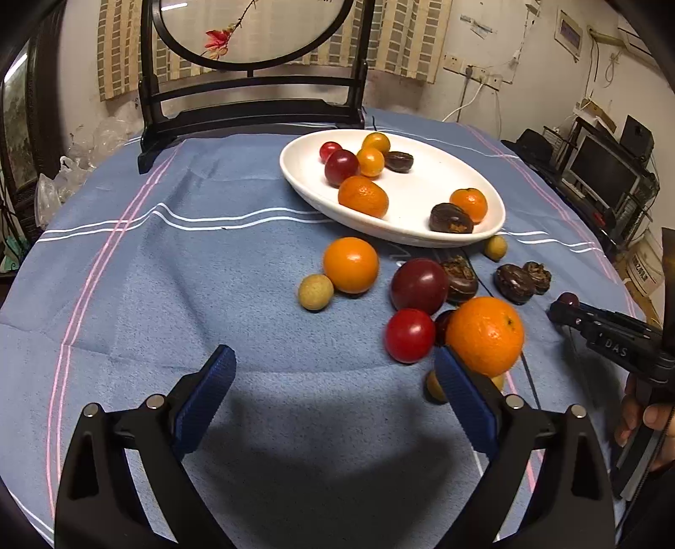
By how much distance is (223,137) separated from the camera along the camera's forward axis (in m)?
0.351

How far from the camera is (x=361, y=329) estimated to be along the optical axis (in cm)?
16.5

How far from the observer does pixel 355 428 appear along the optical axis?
0.122 metres

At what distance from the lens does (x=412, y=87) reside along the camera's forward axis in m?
0.868

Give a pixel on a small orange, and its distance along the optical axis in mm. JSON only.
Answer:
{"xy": [349, 264], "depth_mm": 163}

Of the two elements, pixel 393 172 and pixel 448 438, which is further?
pixel 393 172

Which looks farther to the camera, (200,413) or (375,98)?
(375,98)

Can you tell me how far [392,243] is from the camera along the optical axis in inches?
8.74

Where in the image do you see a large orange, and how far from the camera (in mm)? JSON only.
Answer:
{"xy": [485, 336], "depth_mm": 106}

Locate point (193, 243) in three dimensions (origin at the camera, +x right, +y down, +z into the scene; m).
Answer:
(-0.120, -0.029, 0.196)

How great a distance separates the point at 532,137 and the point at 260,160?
1256mm

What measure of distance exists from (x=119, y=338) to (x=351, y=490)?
16.9cm

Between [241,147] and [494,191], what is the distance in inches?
13.66

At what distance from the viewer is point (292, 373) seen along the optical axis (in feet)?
0.455

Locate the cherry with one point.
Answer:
(568, 298)

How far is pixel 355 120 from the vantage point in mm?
353

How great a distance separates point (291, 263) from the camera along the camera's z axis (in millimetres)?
194

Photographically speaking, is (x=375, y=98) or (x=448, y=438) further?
(x=375, y=98)

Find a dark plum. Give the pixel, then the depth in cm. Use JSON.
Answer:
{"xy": [418, 286], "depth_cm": 15.5}

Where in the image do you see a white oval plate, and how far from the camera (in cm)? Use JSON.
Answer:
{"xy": [401, 239], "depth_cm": 19.0}

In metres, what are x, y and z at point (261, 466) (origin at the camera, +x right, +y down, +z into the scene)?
(-0.037, 0.095, 0.102)

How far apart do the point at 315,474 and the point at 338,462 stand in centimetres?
1.3

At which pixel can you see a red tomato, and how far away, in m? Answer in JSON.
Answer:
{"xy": [409, 336], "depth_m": 0.138}
